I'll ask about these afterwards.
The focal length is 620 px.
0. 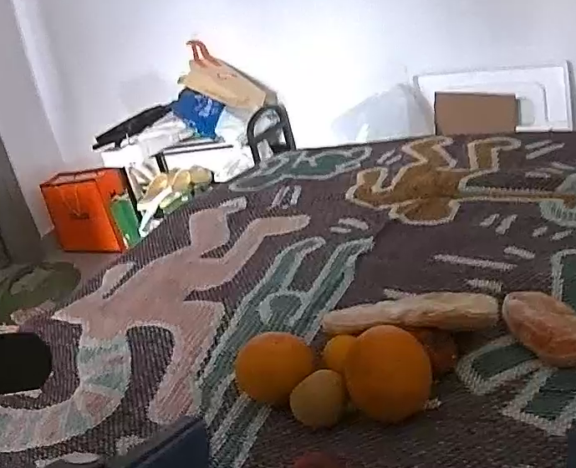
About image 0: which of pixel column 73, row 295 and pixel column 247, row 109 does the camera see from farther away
pixel column 247, row 109

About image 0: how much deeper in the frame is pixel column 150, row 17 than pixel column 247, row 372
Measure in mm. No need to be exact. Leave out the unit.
1905

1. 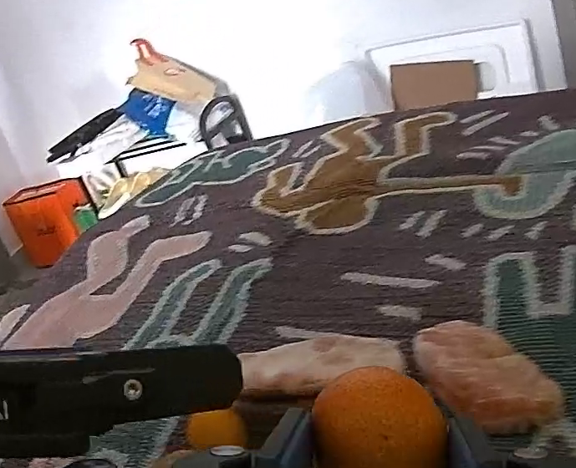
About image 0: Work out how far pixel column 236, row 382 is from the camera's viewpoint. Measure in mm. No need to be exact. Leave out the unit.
328

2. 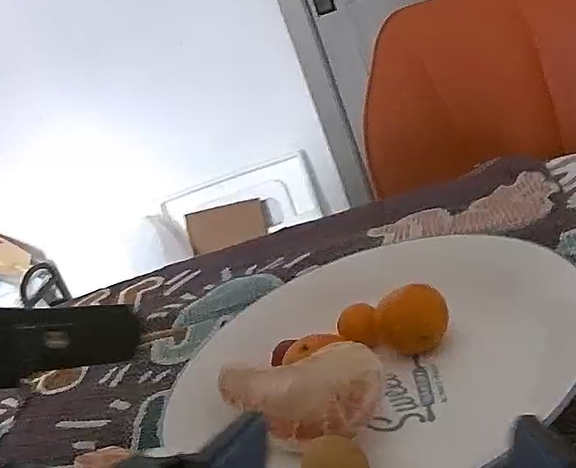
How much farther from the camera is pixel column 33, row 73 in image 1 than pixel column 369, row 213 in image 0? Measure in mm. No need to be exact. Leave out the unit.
1863

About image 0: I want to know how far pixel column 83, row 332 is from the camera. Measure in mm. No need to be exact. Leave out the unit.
422

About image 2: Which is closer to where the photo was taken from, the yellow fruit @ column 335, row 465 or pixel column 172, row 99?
yellow fruit @ column 335, row 465

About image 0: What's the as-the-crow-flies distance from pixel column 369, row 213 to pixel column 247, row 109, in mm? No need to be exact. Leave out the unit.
1542

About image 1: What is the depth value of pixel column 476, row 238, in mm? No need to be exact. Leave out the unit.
309

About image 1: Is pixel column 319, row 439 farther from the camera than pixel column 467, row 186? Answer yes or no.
No

